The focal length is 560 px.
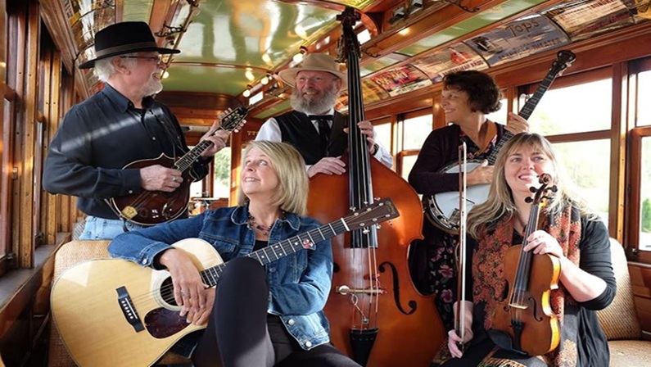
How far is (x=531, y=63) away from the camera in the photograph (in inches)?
168

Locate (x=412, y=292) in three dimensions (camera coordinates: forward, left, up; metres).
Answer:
(2.29, -0.35, -0.44)

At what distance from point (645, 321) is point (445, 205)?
1.39 metres

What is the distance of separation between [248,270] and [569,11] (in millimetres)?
3021

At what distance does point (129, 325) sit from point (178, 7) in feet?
10.9

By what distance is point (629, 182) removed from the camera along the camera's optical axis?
3.48 metres

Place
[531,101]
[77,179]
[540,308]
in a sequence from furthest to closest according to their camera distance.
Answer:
1. [531,101]
2. [77,179]
3. [540,308]

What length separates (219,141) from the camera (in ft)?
7.89

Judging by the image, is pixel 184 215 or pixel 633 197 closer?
pixel 184 215

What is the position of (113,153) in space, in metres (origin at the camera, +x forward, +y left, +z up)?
(2.30, 0.87, 0.12)

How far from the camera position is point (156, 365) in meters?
2.03

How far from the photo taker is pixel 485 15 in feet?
12.9

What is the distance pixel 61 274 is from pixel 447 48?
3873mm

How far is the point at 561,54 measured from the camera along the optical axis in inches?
111

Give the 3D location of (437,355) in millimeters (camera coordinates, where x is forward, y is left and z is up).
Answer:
(2176, -435, -665)

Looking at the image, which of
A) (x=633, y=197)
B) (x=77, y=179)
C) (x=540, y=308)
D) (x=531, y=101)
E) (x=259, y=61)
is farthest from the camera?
(x=259, y=61)

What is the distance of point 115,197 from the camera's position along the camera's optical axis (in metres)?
2.17

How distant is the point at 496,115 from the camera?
16.0 feet

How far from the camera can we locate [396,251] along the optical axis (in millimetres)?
2342

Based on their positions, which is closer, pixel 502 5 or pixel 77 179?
pixel 77 179

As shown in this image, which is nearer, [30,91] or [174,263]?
[174,263]

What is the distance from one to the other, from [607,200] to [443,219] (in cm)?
164

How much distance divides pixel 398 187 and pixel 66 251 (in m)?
1.35
